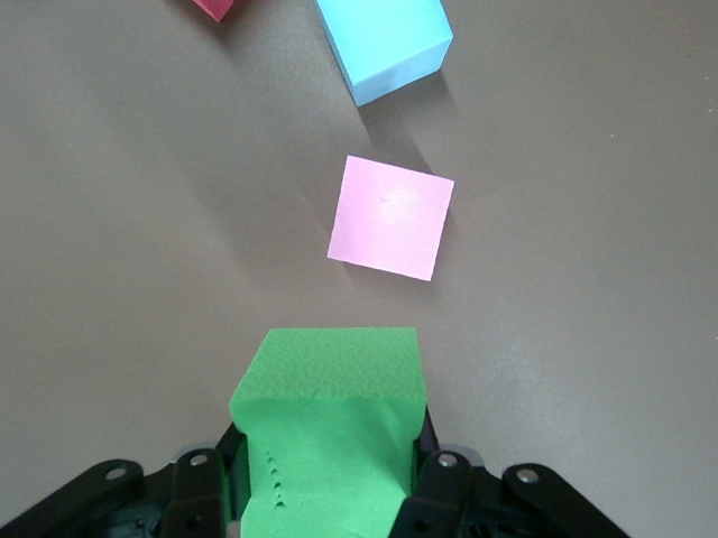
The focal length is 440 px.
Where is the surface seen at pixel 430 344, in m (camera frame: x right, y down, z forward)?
(0.050, 0.053, 0.324)

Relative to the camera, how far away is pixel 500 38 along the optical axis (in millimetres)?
286

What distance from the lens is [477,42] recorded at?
11.29 inches

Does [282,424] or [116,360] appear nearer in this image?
[282,424]

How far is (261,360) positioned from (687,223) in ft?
1.02

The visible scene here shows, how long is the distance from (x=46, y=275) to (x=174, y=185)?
123mm

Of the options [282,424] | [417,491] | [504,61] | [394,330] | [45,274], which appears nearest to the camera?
[417,491]

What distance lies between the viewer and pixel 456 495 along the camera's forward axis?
0.10m

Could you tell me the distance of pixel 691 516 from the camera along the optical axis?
341mm

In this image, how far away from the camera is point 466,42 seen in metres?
0.29

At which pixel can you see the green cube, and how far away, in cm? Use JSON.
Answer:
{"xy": [327, 430], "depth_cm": 12.6}

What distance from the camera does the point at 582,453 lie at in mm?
335

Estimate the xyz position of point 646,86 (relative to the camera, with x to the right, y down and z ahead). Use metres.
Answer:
(0.190, -0.125, 0.288)

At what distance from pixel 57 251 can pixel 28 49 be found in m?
0.14

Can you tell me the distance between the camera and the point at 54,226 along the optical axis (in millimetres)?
318

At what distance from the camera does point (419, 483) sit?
104mm

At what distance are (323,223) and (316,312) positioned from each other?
0.07 metres

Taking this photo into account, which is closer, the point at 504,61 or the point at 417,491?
the point at 417,491
